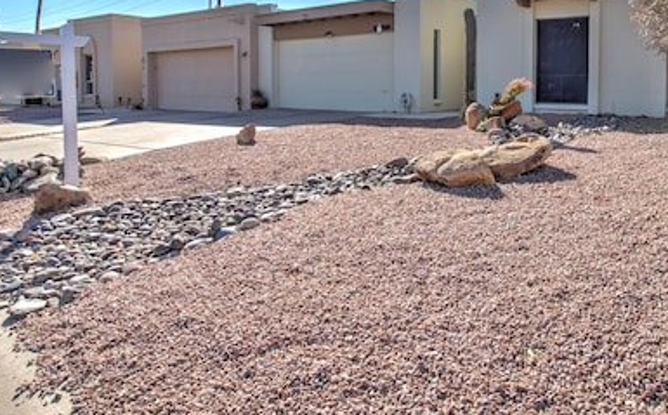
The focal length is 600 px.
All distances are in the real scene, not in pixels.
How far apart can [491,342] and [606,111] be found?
38.7 feet

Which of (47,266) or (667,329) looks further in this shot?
(47,266)

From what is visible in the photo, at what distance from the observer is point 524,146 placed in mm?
6786

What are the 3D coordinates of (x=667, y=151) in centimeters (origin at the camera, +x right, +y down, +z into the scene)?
(440, -72, 742)

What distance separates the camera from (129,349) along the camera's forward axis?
3.80 meters

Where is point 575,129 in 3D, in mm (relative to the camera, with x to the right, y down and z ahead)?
(4390, -1411, 10430)

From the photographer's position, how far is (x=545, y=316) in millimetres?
3345

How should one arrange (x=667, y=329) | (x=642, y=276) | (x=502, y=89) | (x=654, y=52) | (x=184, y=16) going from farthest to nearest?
(x=184, y=16) > (x=502, y=89) > (x=654, y=52) > (x=642, y=276) > (x=667, y=329)

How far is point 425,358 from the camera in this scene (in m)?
3.15

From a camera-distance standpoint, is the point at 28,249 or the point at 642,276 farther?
the point at 28,249

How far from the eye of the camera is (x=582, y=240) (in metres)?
4.35

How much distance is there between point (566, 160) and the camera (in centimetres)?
724

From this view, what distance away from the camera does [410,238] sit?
484cm

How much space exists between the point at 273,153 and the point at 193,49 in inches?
610

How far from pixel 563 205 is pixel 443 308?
2211 millimetres

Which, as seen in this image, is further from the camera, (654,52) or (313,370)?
(654,52)

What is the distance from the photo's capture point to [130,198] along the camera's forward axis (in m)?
7.61

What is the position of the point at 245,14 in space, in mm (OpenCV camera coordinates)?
(-3059, -6781, 21330)

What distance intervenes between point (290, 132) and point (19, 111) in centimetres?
1679

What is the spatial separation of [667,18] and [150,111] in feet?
60.4

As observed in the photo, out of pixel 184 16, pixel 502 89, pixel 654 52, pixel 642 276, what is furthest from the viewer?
pixel 184 16

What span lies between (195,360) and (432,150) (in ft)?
21.1

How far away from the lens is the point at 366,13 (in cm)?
1733
